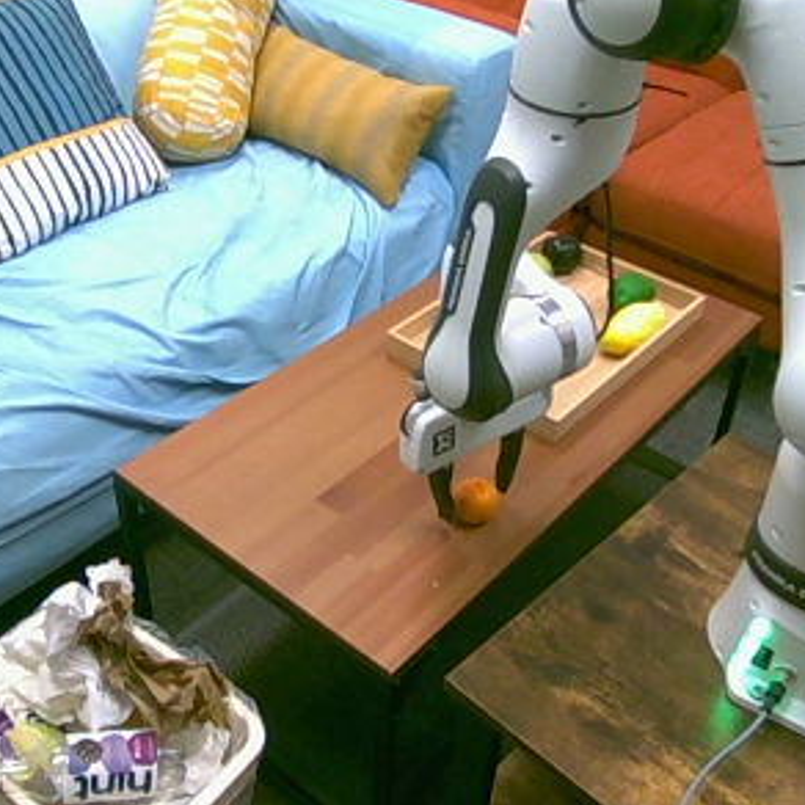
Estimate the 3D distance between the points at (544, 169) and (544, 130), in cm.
3.2
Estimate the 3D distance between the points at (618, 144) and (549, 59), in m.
0.097
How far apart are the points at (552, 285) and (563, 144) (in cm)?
19.4
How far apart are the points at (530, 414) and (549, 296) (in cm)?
22.7
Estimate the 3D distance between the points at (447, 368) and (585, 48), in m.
0.311
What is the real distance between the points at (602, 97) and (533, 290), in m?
0.229
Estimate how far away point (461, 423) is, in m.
1.181
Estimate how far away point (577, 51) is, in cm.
86.6
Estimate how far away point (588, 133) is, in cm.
89.8
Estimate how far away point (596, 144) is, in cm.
90.5
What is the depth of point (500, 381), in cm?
98.5
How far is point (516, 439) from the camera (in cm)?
125.6
